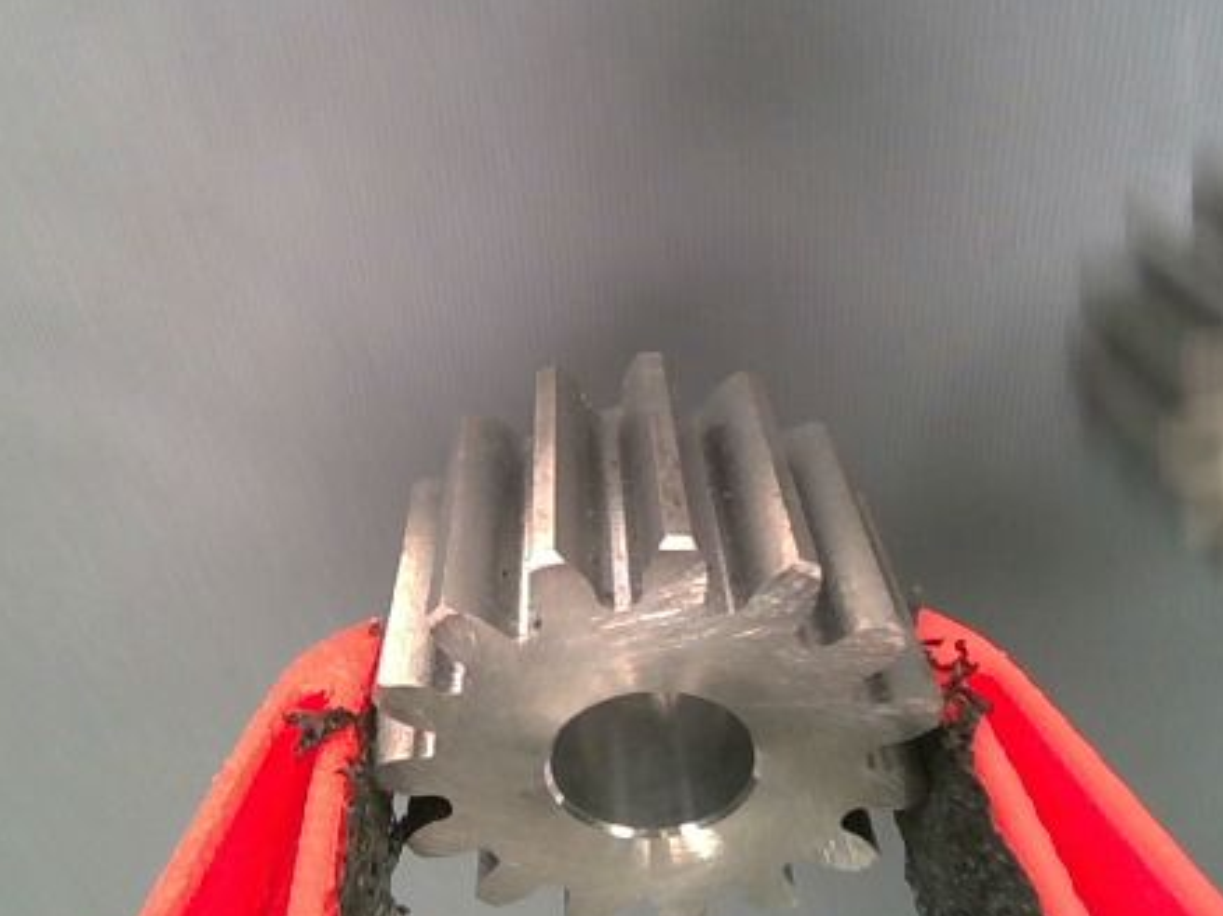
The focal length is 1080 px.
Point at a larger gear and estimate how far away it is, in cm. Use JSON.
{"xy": [657, 680], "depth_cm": 7.5}
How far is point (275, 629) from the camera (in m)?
0.183
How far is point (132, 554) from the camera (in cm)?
17.5
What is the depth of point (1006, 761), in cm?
7.3
